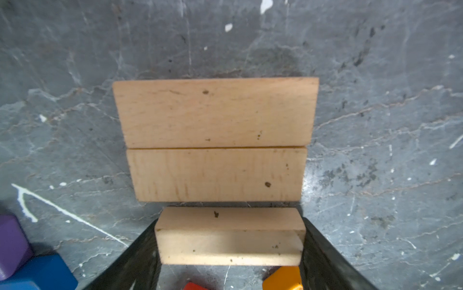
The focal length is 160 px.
Prompt: To come in line with the gripper, should the blue cube at (45,273) be moved right or left in this photo?
Response: right

Prompt: Relative to where the tan wood block at (217,112) is, is the blue cube at (45,273) farther from the lens or closer to it?
Response: farther

Prompt: In this image, which way should the gripper move vertically to get farther from the blue cube at (45,273)? Answer up or down.
Response: up

